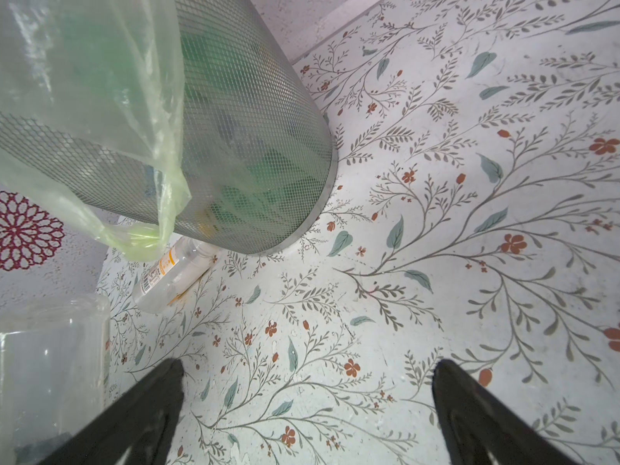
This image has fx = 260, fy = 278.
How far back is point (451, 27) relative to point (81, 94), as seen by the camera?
Around 17.4 centimetres.
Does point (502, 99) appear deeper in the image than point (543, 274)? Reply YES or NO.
YES.
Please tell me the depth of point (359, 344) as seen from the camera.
Around 24.0 centimetres.
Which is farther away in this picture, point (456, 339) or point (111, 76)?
Point (456, 339).
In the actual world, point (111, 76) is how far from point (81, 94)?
Around 1.6 centimetres.
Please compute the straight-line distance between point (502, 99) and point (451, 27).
Around 12.5 centimetres.
